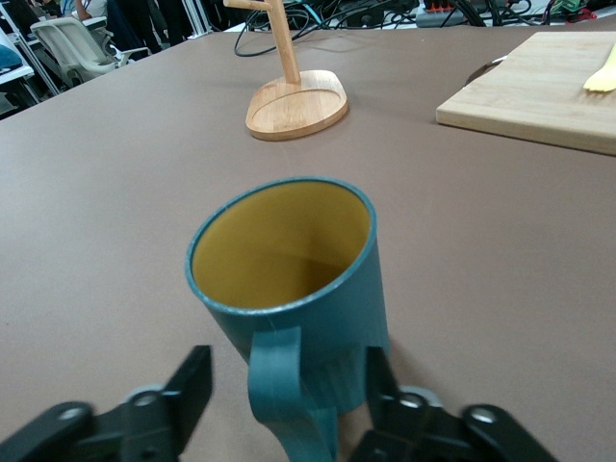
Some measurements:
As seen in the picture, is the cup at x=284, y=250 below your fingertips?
No.
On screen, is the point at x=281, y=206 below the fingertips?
No.
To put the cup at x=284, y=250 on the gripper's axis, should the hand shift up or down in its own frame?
Shift up.
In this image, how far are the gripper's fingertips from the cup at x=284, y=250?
The cup at x=284, y=250 is 7.3 centimetres away.
